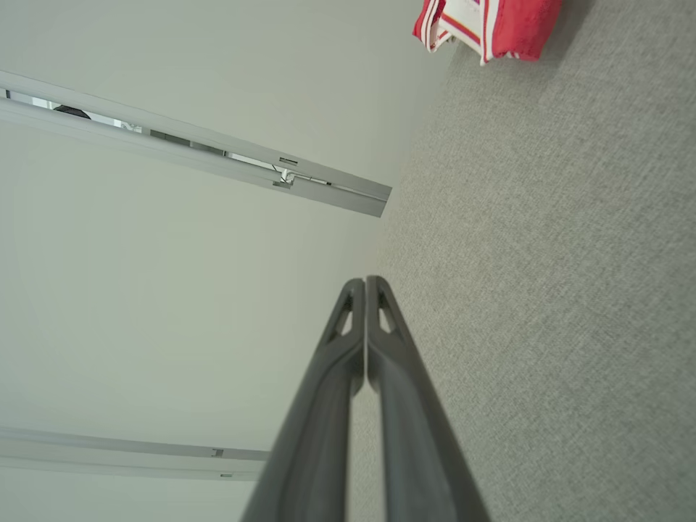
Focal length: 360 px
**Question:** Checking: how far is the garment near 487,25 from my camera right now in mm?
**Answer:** around 212 mm

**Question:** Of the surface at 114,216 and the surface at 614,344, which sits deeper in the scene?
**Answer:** the surface at 114,216

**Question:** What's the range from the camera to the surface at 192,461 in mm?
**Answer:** around 1152 mm

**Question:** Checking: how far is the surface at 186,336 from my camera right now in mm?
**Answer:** around 931 mm

